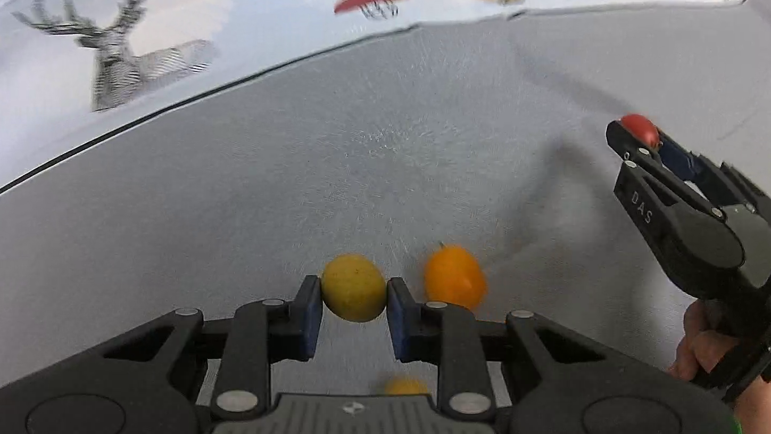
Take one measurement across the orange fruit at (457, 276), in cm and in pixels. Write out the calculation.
True size ≈ 3.6 cm
Edge pixels: (423, 268), (486, 283)
Apparent size = √((486 − 423)² + (283 − 268)²) = 65 px
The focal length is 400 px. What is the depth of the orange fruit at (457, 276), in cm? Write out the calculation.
Depth = focal length × true size / apparent size = 400 × 3.6 / 65 = 22.2 cm
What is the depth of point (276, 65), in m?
0.306
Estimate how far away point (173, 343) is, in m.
0.077
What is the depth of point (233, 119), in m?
0.281
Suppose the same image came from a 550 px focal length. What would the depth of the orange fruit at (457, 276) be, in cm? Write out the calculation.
Depth = focal length × true size / apparent size = 550 × 3.6 / 65 = 30.5 cm
